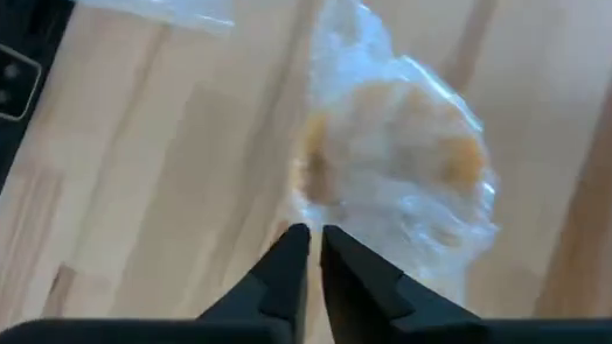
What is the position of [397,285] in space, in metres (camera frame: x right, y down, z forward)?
(0.017, 0.021, 0.071)

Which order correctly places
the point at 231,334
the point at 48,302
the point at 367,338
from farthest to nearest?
the point at 48,302 → the point at 367,338 → the point at 231,334

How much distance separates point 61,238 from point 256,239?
141mm

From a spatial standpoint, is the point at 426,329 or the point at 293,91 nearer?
the point at 426,329

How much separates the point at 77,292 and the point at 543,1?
38.9 centimetres

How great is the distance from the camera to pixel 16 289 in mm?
258

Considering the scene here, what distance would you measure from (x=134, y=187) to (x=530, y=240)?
0.913 ft

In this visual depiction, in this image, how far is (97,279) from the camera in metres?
0.259

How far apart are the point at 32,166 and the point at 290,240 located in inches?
10.32

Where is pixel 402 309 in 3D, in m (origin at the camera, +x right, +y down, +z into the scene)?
(0.016, 0.022, 0.062)

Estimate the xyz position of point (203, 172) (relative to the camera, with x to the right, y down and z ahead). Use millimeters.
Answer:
(-72, 0, 265)

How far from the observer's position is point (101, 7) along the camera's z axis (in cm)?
27.2

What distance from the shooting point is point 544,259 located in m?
0.263

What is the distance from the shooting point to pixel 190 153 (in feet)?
0.871

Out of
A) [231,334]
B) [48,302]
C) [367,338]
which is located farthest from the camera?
[48,302]

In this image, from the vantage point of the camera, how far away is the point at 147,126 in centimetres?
26.7

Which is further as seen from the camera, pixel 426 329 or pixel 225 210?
pixel 225 210

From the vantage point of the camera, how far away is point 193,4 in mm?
273

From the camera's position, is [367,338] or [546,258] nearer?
[367,338]

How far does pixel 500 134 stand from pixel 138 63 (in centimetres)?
26.1

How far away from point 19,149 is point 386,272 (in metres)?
0.297

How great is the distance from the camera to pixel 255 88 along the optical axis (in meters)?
0.269

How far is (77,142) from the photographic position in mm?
265
